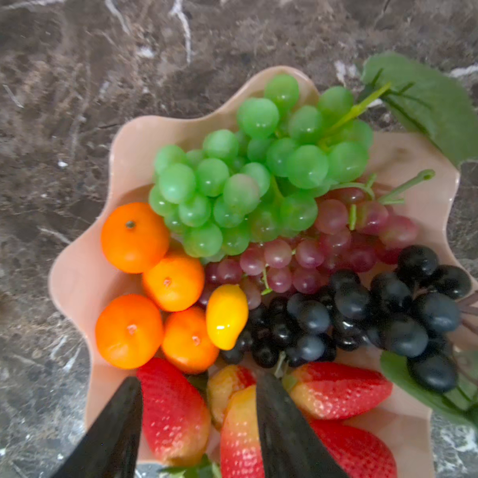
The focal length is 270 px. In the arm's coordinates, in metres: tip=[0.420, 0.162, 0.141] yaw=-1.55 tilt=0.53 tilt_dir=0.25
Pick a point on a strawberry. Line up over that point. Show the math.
Strawberry: pixel (334, 390)
Spot straight below the gripper: (212, 327)
Gap right in the image: about 0.070 m
Gap up in the image: about -0.031 m
Image right, in the arm's axes = (cos(yaw), sin(yaw)) = (cos(-1.55), sin(-1.55)) = (0.021, -1.000)
Image up, in the arm's axes = (-sin(yaw), cos(yaw)) = (1.000, 0.021)
Move = gap right * image right + gap up * image up = 0.070 * (0.021, -1.000) + (-0.031) * (1.000, 0.021) = (-0.030, -0.071) m
Goal = tip + move = (0.420, 0.162) + (-0.030, -0.071) = (0.390, 0.091) m
Distance to move = sqrt((-0.030)^2 + (-0.071)^2) = 0.077 m
Lined up before the move (within 0.02 m)? 0.077 >= 0.02, so no
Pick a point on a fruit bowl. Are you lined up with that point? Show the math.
Fruit bowl: pixel (87, 281)
Spot straight below the gripper: (212, 327)
Gap right in the image: about -0.083 m
Gap up in the image: about 0.028 m
Image right, in the arm's axes = (cos(yaw), sin(yaw)) = (cos(-1.55), sin(-1.55)) = (0.021, -1.000)
Image up, in the arm's axes = (-sin(yaw), cos(yaw)) = (1.000, 0.021)
Move = gap right * image right + gap up * image up = -0.083 * (0.021, -1.000) + 0.028 * (1.000, 0.021) = (0.026, 0.084) m
Goal = tip + move = (0.420, 0.162) + (0.026, 0.084) = (0.446, 0.246) m
Distance to move = sqrt(0.026^2 + 0.084^2) = 0.088 m
Lined up (within 0.02 m)? 0.088 >= 0.02, so no
